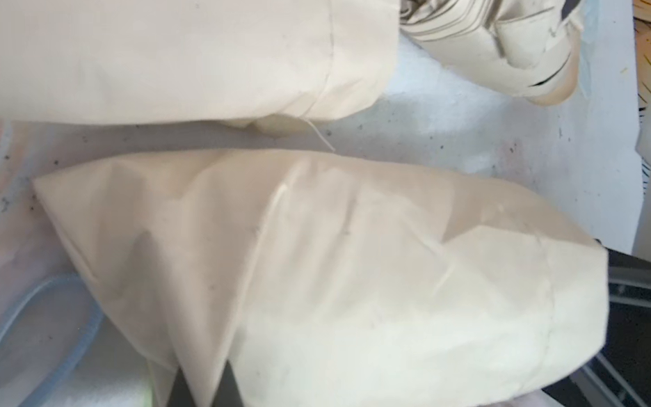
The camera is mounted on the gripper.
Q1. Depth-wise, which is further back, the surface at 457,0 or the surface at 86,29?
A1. The surface at 457,0

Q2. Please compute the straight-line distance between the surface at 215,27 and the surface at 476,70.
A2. Around 14.7 centimetres

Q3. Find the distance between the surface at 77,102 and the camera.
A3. Around 7.9 centimetres

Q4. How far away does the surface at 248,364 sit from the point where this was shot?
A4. Around 9.2 centimetres

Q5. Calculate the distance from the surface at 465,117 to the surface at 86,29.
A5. Around 20.8 centimetres

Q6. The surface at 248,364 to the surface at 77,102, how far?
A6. Around 5.7 centimetres

